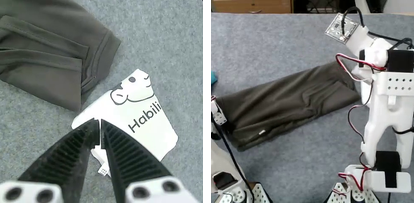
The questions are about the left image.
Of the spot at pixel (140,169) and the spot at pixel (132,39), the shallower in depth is the spot at pixel (140,169).
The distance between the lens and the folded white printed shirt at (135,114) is 31 centimeters.
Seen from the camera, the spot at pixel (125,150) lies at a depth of 10 centimeters.
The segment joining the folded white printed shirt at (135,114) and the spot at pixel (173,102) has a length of 10 centimeters.
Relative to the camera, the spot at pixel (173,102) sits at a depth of 36 centimeters.
